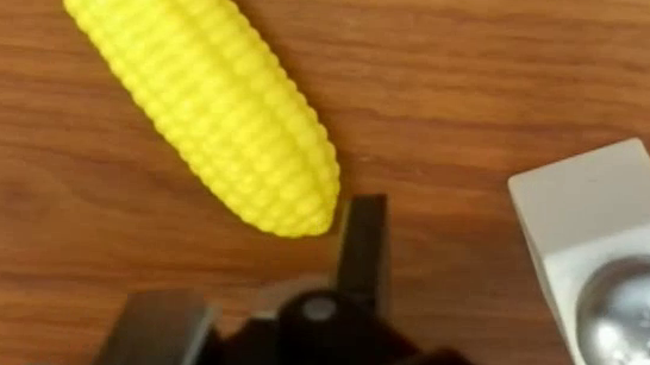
Q: The spot at pixel (302,265): how much farther than the spot at pixel (636,0) (mm)? Use a full sentence.
A: The spot at pixel (302,265) is more remote from the camera than the spot at pixel (636,0) by 35 millimetres.
Q: The spot at pixel (55,188): how much farther than the yellow corn cob at (201,77) (mm)? Use a full sentence.
A: The spot at pixel (55,188) is more remote from the camera than the yellow corn cob at (201,77) by 62 millimetres.
Q: does the camera sit more than 100 millimetres from the spot at pixel (311,159)
A: Yes
